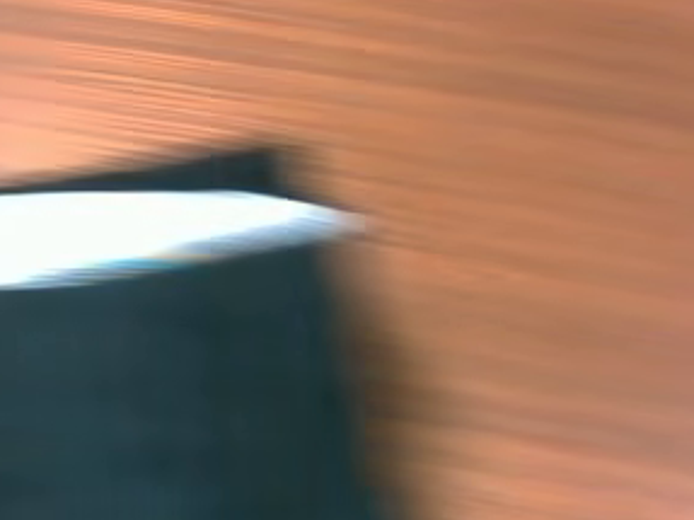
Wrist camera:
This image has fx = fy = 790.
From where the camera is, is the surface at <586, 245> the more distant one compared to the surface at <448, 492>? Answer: yes
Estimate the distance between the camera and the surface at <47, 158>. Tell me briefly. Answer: The surface at <47, 158> sits about 12.4 inches away.
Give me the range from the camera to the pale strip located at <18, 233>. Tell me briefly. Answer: The depth is 11.9 inches.
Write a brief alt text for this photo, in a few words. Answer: Blurry white pointed shape over a dark object on a wood-like surface
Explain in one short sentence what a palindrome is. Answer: A palindrome is a word or phrase that reads the same forwards and backwards.
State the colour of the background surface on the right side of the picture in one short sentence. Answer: The surface on the right is orange-brown.
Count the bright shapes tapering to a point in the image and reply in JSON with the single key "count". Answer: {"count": 1}
